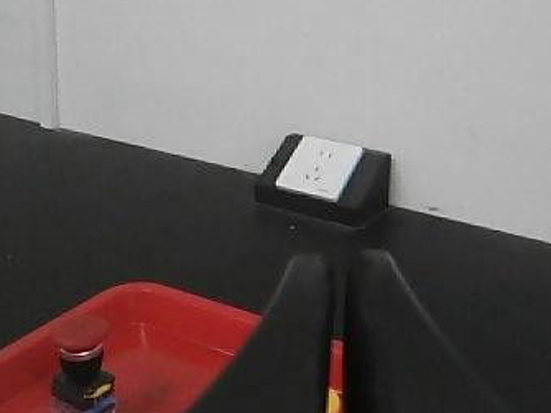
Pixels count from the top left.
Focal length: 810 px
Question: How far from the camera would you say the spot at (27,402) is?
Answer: Roughly 64.2 centimetres

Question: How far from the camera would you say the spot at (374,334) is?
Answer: Roughly 9.3 centimetres

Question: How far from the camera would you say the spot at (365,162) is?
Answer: Roughly 99.2 centimetres

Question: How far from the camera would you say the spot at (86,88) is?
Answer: Roughly 124.6 centimetres

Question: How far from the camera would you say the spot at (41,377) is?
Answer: Roughly 66.8 centimetres

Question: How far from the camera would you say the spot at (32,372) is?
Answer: Roughly 66.0 centimetres

